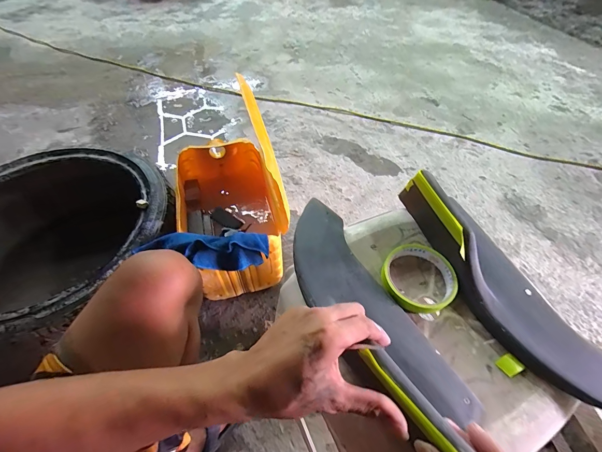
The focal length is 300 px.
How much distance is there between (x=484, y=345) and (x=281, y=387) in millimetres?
242

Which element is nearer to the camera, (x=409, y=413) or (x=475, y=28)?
(x=409, y=413)

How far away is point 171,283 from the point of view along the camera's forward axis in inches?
14.90

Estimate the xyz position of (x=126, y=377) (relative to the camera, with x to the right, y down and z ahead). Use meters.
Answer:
(-0.160, 0.138, 0.277)

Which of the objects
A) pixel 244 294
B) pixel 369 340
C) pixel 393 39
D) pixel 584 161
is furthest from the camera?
pixel 393 39

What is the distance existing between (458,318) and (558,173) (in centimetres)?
120.3

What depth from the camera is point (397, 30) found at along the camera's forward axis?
2.02 metres

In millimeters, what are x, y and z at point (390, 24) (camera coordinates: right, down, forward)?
(615, -1390, 2086)

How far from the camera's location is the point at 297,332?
259 mm

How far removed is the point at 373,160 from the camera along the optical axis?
120.3cm

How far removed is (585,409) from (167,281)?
75.2cm

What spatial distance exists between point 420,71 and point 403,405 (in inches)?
72.18

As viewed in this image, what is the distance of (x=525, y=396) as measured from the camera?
310 millimetres

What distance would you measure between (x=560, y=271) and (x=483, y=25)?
2.05 m

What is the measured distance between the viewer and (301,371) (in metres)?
0.24

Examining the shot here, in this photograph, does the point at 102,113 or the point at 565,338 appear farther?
the point at 102,113

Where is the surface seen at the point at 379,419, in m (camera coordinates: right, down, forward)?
(0.078, 0.192, 0.302)

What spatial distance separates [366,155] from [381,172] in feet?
0.34

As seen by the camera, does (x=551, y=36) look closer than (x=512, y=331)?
No

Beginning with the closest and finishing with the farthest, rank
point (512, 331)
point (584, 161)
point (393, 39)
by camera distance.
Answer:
point (512, 331) < point (584, 161) < point (393, 39)

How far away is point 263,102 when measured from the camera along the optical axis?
1424mm

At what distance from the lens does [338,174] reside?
3.760ft

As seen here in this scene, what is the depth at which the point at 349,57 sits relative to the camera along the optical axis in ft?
5.78
